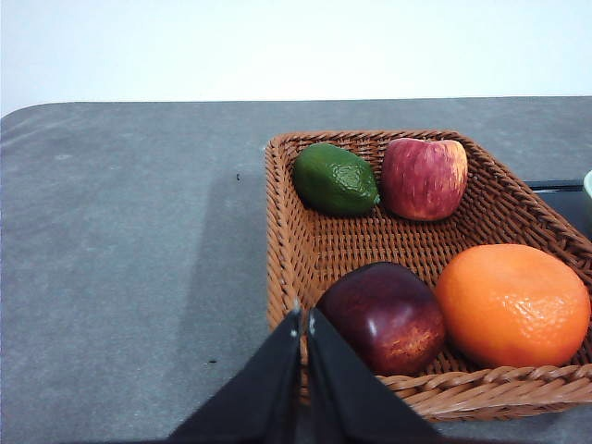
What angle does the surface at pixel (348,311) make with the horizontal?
37°

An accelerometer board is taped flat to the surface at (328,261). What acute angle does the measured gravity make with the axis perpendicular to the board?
0°

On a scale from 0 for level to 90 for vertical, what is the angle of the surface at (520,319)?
41°

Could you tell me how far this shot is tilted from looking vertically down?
57°

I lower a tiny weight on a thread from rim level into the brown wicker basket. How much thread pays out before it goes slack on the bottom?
2.2 in

